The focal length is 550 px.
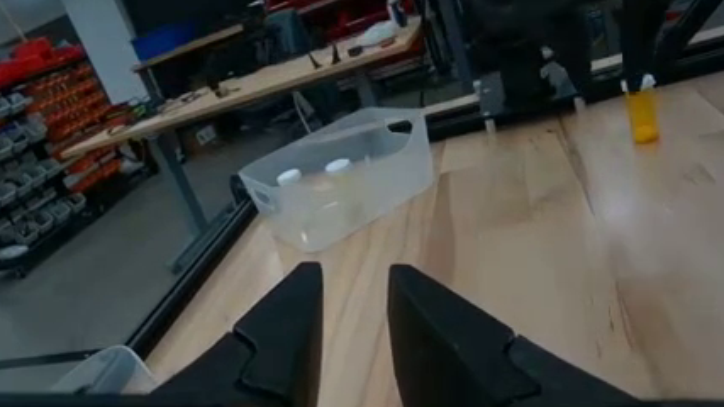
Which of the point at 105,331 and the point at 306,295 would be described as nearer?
the point at 306,295

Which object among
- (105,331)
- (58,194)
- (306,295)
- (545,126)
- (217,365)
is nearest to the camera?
(217,365)

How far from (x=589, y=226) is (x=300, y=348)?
423 mm

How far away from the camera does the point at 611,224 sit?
445mm

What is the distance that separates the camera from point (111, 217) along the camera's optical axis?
4.185m

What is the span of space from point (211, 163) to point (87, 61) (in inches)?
73.68

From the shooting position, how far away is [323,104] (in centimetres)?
333.6

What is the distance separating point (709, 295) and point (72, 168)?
4.712m

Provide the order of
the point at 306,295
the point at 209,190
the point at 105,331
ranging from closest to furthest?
the point at 306,295, the point at 105,331, the point at 209,190

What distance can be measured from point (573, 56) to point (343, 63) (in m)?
1.746

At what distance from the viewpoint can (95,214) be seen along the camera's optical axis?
4.260 m

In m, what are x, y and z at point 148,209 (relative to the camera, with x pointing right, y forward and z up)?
(-1.627, 4.041, -0.045)

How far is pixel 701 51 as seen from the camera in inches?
26.26

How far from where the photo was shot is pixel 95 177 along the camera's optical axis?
4411mm

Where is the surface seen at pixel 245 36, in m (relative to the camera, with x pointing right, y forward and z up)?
(-0.731, 3.344, 1.036)

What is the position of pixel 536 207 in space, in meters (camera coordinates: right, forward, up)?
(0.154, 0.506, -0.004)

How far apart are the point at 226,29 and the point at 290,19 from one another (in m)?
0.540

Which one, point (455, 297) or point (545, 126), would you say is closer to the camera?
point (455, 297)

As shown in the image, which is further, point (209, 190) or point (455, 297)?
point (209, 190)

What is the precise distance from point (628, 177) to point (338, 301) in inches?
10.89

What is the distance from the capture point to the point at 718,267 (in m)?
0.365

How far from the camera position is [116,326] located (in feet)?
8.093

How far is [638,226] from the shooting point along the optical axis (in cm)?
43.1
